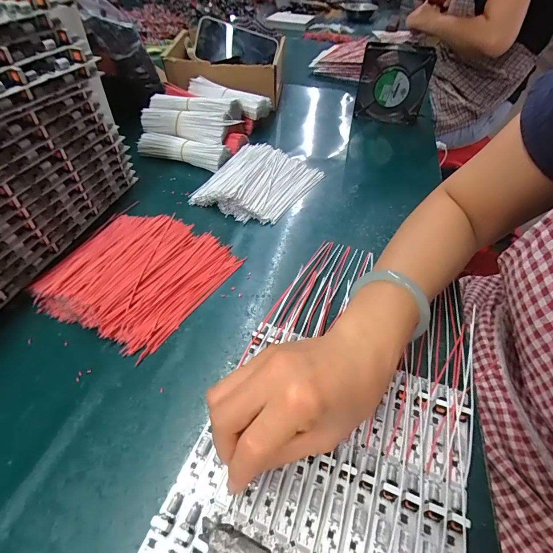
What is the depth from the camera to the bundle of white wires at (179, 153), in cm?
52.5
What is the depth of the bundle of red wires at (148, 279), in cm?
35.7
